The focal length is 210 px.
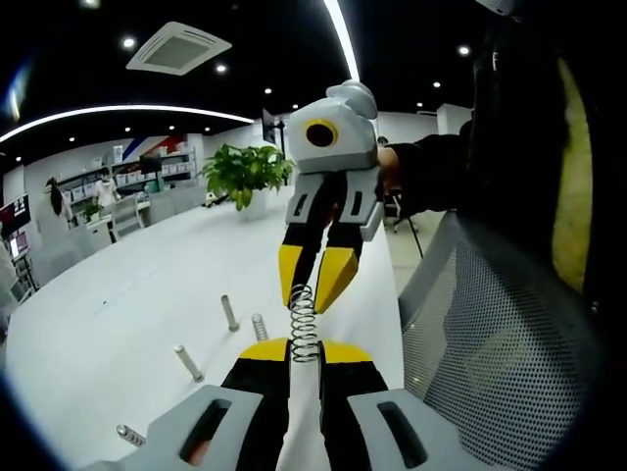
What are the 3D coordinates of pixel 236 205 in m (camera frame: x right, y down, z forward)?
(-0.286, -0.150, 0.764)

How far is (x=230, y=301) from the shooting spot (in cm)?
33.8

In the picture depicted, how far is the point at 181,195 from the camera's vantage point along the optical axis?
6.064 feet

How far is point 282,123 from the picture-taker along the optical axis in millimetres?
2075

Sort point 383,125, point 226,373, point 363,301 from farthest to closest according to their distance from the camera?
point 383,125 > point 363,301 > point 226,373

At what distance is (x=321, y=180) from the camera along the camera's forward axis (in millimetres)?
189

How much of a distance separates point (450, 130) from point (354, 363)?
5.288 meters

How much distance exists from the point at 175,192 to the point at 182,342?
2166mm

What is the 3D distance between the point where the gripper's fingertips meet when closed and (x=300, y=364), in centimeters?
13.3

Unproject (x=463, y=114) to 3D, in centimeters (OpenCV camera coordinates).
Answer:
(356.7, -299.8, 305.9)

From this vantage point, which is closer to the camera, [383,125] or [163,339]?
[163,339]

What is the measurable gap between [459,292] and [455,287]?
0.045ft

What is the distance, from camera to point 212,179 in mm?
765

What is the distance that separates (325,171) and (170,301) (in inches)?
14.43

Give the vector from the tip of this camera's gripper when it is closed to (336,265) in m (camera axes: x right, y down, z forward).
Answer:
(0.015, -0.044, 0.024)

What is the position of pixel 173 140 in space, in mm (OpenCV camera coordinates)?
(-4271, -3240, 4879)

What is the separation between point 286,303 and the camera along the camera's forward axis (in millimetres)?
144

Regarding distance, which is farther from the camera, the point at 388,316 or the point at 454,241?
the point at 388,316

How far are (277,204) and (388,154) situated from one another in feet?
3.140

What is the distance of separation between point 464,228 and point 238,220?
839 millimetres

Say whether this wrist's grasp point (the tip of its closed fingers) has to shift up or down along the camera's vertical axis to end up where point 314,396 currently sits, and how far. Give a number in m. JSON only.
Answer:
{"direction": "down", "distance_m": 0.101}

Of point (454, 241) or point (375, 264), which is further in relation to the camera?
point (375, 264)

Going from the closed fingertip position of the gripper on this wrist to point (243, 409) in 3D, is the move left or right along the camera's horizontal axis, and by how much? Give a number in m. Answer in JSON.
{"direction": "left", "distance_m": 0.024}

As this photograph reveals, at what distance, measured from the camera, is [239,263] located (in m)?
0.474

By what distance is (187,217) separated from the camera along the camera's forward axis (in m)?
1.043

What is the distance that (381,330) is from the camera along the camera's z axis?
26.0 centimetres

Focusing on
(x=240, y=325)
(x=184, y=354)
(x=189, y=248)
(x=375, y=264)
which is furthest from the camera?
(x=189, y=248)
